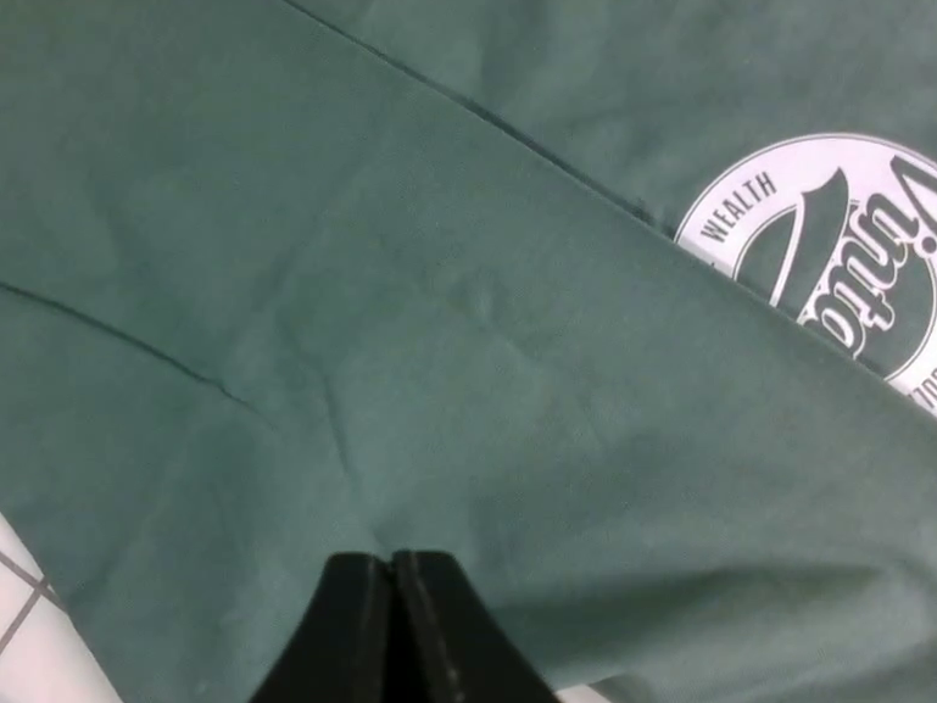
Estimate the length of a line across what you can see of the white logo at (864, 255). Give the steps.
Physical span ≈ 5.2 cm
Edge pixels: (814, 330), (929, 159)
Span in pixels = √((929 − 814)² + (330 − 159)²) = 206 px
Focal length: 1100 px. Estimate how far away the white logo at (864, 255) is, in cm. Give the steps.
Depth = focal length × physical span ÷ span in pixels = 1100 × 5.2 ÷ 206 = 27.8 cm
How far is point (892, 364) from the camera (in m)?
0.276
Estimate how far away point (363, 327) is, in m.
0.299
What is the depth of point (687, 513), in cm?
28.1
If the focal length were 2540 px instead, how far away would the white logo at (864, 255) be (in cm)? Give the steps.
Depth = focal length × physical span ÷ span in pixels = 2540 × 5.2 ÷ 206 = 64.1 cm
